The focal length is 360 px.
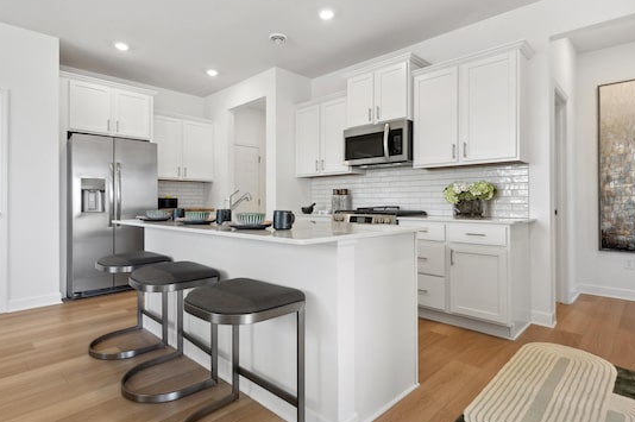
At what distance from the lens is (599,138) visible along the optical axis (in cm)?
420

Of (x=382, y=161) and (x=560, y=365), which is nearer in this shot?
(x=560, y=365)

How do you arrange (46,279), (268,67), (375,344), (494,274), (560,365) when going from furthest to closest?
1. (268,67)
2. (46,279)
3. (494,274)
4. (560,365)
5. (375,344)

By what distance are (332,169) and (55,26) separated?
3.25 metres

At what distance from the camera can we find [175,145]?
516 centimetres

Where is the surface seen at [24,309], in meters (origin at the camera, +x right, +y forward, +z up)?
(-2.86, 3.41, -0.96)

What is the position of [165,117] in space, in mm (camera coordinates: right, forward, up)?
(-2185, 5032, 1354)

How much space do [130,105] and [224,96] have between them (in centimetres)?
148

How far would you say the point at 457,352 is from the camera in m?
2.63

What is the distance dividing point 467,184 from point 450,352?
165 cm

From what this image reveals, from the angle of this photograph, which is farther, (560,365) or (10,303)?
(10,303)

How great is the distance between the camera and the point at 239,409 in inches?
71.9

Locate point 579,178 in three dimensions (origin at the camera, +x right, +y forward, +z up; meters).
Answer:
(3.03, 4.37, 0.38)

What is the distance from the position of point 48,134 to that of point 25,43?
0.91 meters

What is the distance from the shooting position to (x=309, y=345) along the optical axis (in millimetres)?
1665

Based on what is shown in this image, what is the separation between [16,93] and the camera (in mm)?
3330

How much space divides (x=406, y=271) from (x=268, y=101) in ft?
11.3

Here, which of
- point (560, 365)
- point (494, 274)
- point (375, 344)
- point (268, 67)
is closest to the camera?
point (375, 344)

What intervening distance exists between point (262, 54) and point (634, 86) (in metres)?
4.04

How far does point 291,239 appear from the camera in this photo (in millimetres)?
1310

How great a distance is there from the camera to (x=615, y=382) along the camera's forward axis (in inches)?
86.5

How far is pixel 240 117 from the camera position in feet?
19.5

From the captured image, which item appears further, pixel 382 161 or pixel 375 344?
pixel 382 161
